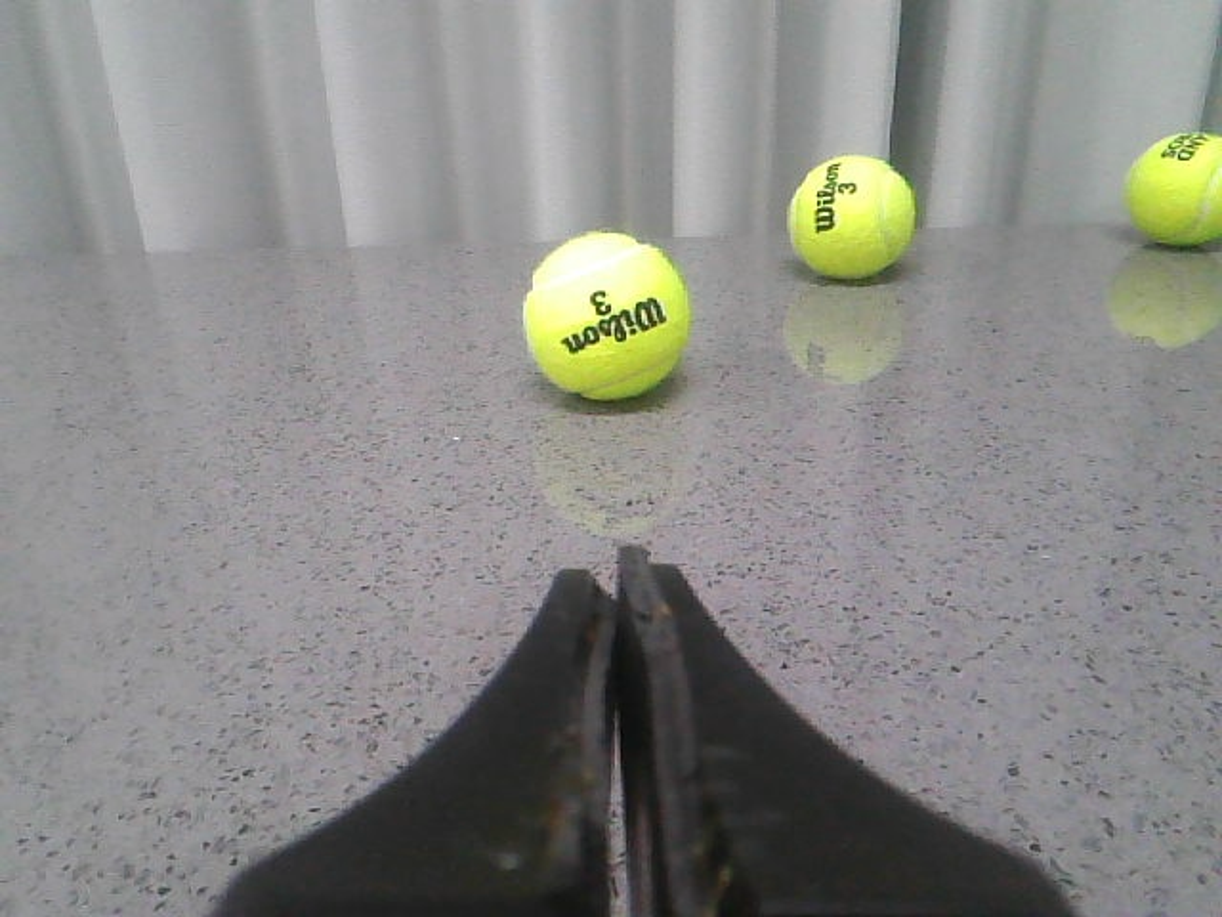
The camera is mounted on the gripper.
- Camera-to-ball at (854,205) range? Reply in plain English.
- 50.0 cm or so.
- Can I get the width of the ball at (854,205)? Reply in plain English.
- About 6.7 cm.
